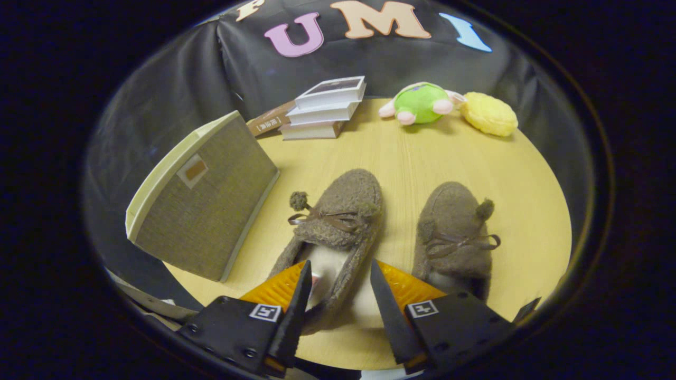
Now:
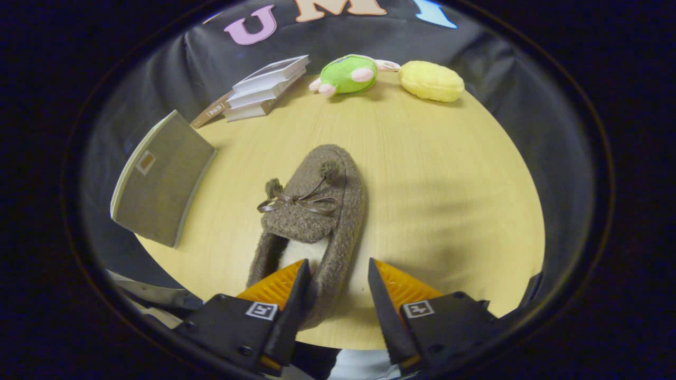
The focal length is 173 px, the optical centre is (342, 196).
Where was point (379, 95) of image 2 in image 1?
[448, 128]
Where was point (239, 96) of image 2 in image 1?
[303, 111]
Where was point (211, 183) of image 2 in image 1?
[276, 209]
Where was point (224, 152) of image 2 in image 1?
[290, 175]
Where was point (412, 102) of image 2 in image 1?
[478, 137]
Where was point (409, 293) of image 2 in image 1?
on the gripper
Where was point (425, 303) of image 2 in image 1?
on the gripper
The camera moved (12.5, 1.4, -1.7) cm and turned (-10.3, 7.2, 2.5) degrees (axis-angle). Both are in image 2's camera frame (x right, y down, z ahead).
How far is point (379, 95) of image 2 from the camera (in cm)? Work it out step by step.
Same point in image 1: (448, 128)
Lens distortion: too large to triangulate
Depth ~ 34.4 cm
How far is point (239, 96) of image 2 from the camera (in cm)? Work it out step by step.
Same point in image 1: (303, 111)
Lens distortion: too large to triangulate
Depth ~ 32.2 cm
